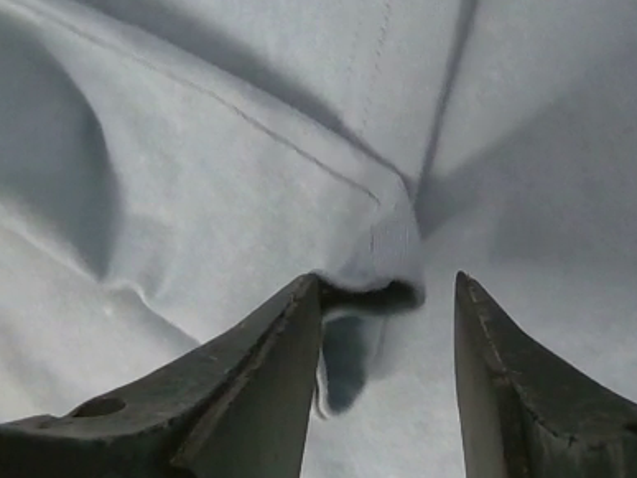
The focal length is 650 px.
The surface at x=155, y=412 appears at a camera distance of 77 mm.
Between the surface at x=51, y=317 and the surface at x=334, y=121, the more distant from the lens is the surface at x=51, y=317.
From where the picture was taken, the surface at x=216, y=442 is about 75 mm away.
